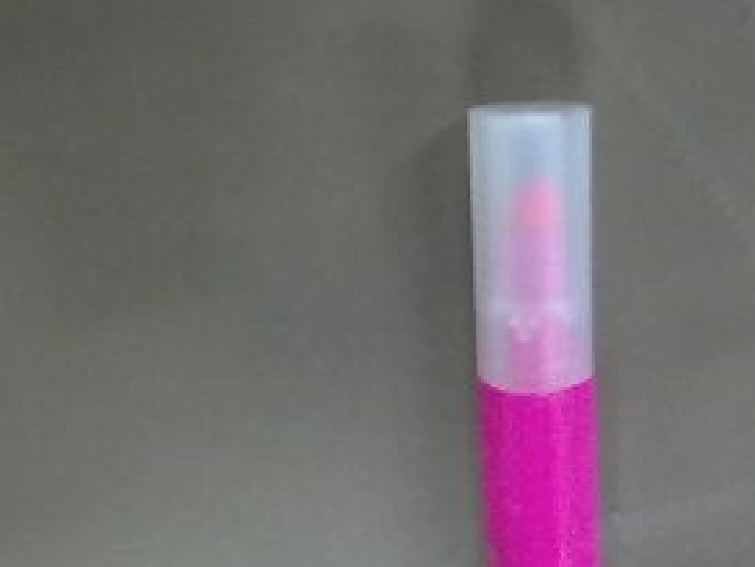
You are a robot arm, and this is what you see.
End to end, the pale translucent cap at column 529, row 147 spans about 4.2 cm.
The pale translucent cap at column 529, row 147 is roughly 1.7 cm across.
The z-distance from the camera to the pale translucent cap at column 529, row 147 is 18.1 cm.
